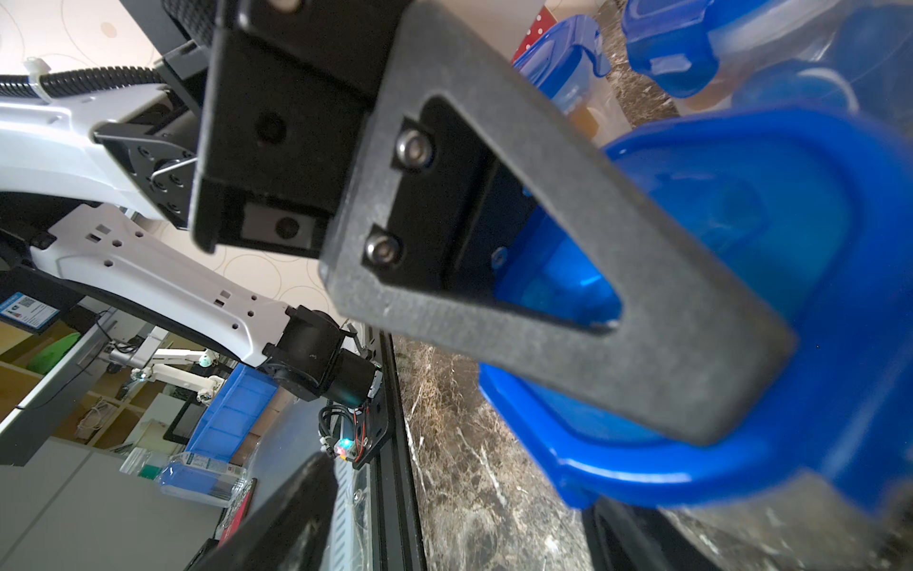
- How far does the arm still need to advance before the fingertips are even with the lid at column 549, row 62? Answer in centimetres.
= 15
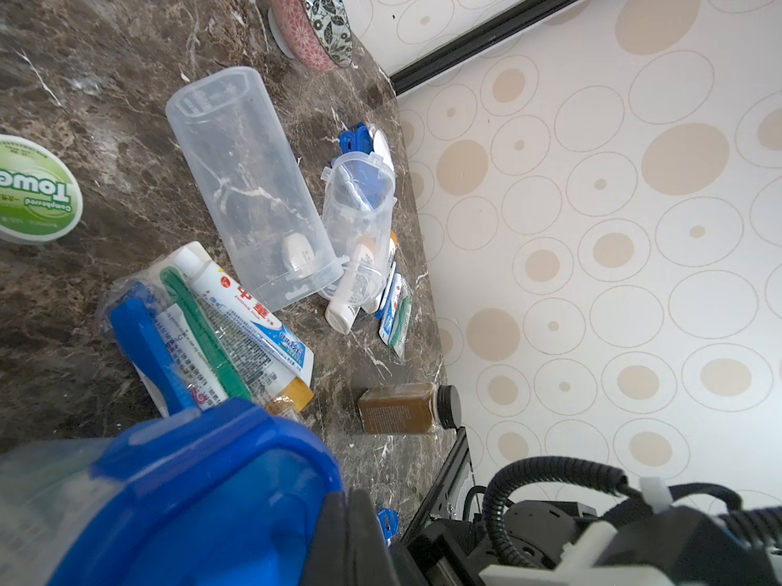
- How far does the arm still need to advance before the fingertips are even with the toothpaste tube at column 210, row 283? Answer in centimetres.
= 12
